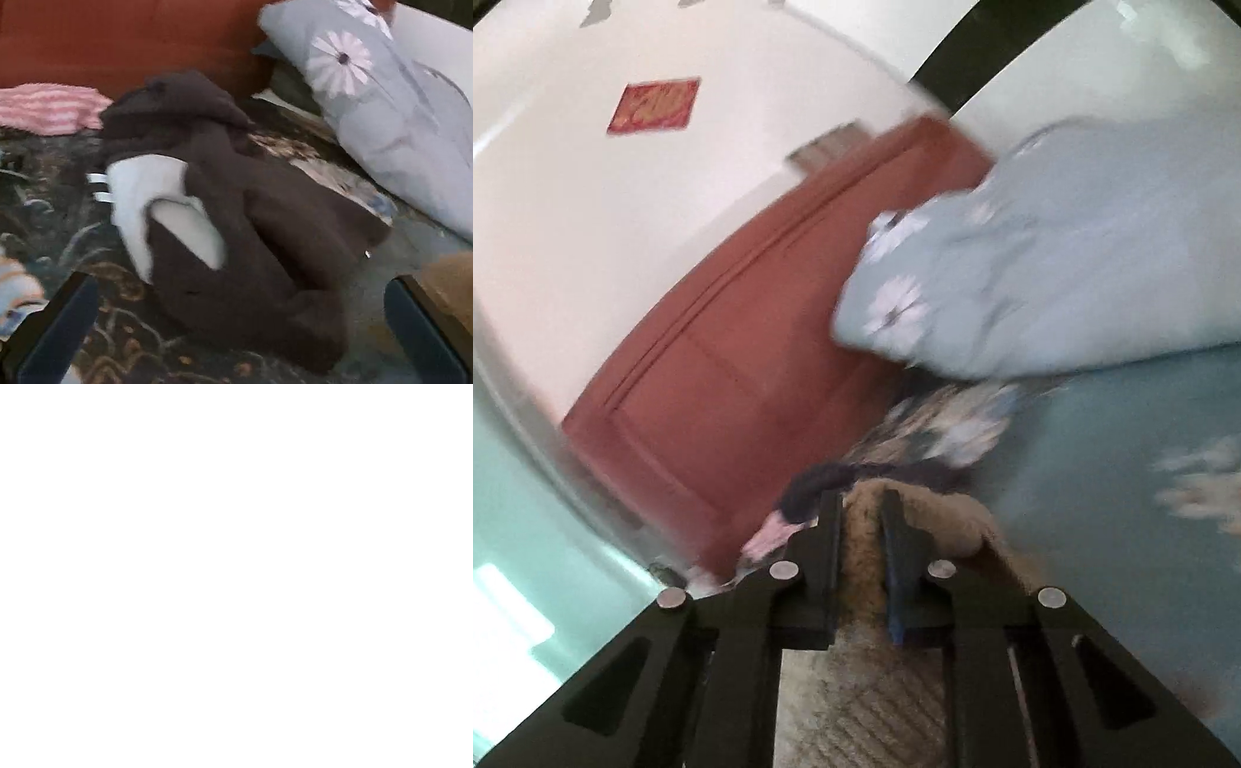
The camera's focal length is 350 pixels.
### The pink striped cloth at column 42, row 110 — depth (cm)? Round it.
Around 39 centimetres.

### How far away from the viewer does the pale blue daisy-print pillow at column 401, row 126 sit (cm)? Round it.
The depth is 60 centimetres.

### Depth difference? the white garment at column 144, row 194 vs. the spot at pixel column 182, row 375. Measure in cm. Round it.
Depth difference is 5 centimetres.

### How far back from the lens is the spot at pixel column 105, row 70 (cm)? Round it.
It's roughly 50 centimetres from the lens.

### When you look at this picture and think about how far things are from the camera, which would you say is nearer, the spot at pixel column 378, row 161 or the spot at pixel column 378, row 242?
The spot at pixel column 378, row 242 is nearer.

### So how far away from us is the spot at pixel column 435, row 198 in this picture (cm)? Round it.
Roughly 53 centimetres from the viewpoint.

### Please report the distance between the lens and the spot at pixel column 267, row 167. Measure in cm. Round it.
37 centimetres, roughly.

